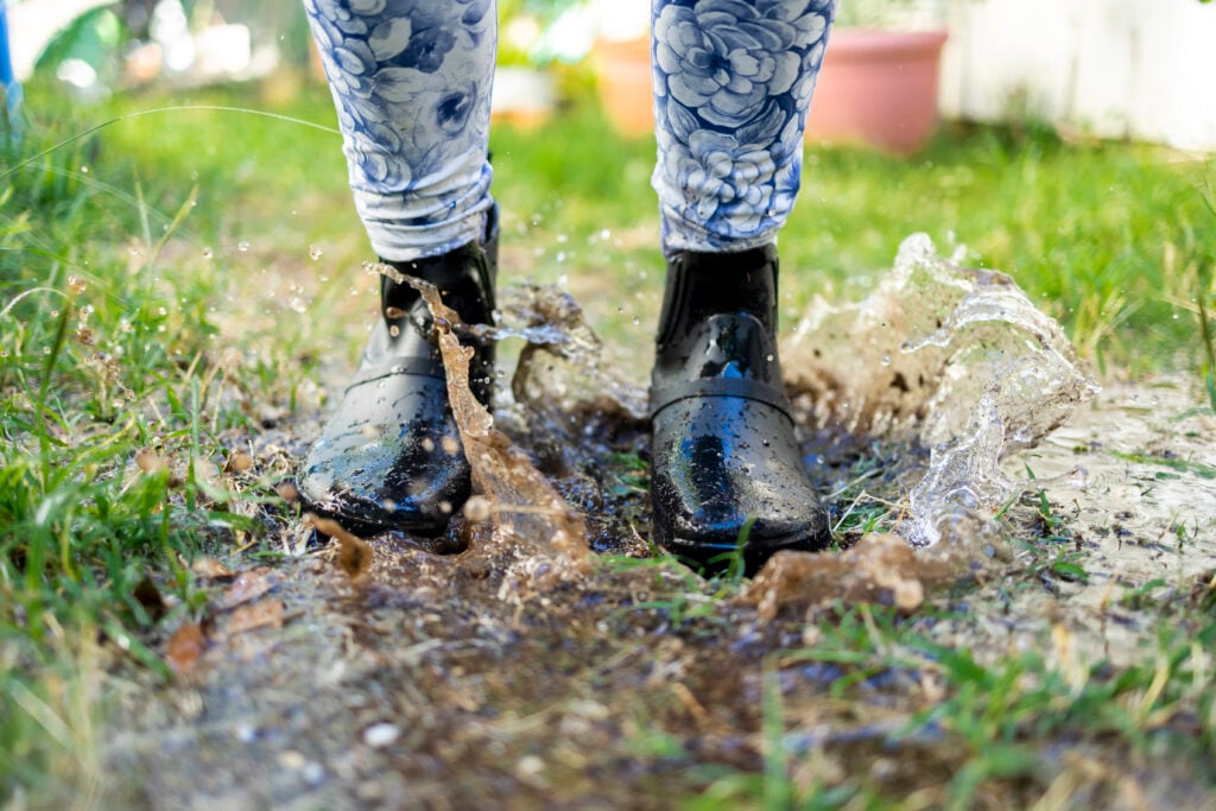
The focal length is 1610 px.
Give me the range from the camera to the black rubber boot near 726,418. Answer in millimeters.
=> approximately 1087 mm
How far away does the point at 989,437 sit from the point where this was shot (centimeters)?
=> approximately 110.3 cm
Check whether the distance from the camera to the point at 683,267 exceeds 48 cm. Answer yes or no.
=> yes
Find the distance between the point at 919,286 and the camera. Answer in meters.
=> approximately 1.254 m
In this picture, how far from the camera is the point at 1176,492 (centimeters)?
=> approximately 111.5 cm
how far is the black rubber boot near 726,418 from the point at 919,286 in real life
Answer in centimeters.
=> approximately 25.4 cm
